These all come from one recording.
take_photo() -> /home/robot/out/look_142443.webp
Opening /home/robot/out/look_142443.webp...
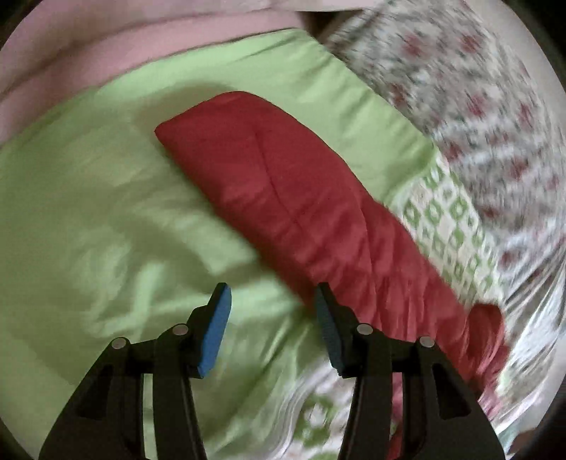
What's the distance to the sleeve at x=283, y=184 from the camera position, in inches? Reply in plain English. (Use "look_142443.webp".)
Looks like 5 inches.
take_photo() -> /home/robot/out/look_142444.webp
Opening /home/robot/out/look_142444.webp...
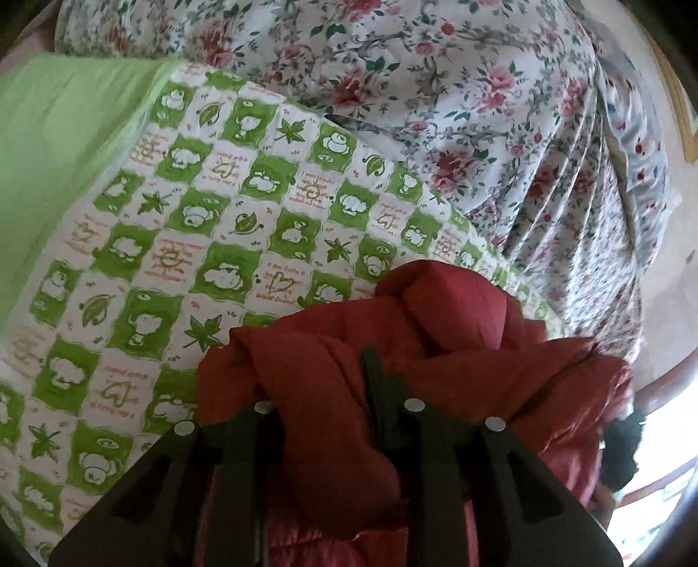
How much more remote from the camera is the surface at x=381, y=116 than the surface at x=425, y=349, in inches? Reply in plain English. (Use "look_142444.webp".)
By about 1 inch.
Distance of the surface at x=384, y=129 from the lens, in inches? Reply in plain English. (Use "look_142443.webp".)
About 10 inches from the camera.
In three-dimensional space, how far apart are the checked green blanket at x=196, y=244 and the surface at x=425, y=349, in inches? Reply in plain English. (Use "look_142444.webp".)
Straight line: 7 inches.
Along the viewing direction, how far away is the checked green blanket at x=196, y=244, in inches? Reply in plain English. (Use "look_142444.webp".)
About 7 inches from the camera.
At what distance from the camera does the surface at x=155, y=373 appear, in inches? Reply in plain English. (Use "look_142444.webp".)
That's 5 inches.
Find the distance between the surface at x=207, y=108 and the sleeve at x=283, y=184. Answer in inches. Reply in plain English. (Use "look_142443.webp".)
I get 3 inches.
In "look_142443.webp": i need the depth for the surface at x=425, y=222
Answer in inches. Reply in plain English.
It's about 10 inches away.
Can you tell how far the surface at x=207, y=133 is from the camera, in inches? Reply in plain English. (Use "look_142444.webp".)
Its depth is about 8 inches.
